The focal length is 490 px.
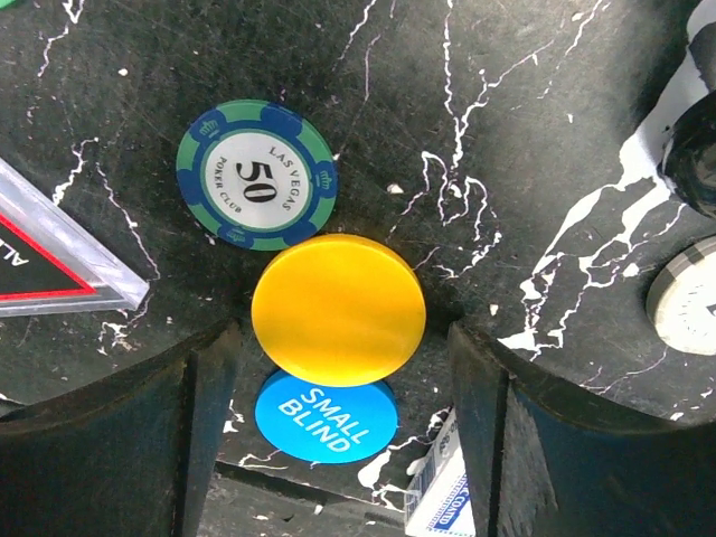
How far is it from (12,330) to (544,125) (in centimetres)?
17.2

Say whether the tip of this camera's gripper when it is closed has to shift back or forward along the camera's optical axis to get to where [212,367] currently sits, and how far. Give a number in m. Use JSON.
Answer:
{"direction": "back", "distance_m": 0.026}

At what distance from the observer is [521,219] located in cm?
12.8

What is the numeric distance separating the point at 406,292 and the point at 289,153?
0.160ft

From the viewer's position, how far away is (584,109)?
0.111m

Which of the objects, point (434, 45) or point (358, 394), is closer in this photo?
point (434, 45)

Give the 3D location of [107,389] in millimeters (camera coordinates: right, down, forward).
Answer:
(-46, 22, 89)

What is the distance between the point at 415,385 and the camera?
6.55 inches

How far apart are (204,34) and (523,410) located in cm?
9.9

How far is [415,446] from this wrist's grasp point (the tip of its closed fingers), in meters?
0.068

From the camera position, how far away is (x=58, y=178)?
126 millimetres

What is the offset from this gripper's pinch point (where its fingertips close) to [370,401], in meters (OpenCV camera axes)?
(0.010, 0.026, 0.014)

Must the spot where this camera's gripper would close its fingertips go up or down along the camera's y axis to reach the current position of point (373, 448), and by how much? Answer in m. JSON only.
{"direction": "down", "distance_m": 0.047}

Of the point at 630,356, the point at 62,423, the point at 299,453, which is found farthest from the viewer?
the point at 299,453

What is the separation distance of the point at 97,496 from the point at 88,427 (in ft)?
0.035

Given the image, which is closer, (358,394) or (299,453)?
(358,394)

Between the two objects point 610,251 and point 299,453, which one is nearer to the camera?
point 610,251

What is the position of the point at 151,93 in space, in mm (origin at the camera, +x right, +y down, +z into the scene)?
(-48, -41, 113)

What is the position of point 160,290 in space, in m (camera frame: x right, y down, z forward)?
(-0.059, 0.007, 0.146)

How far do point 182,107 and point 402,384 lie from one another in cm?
10.9

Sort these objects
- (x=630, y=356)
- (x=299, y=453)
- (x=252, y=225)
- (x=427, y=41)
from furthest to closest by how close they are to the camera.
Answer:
1. (x=299, y=453)
2. (x=630, y=356)
3. (x=252, y=225)
4. (x=427, y=41)

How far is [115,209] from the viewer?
0.131m

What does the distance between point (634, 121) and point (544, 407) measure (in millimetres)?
75

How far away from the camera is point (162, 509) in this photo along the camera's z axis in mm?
93

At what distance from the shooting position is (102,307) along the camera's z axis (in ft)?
0.460

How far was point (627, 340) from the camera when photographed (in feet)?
0.496

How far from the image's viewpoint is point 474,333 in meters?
0.126
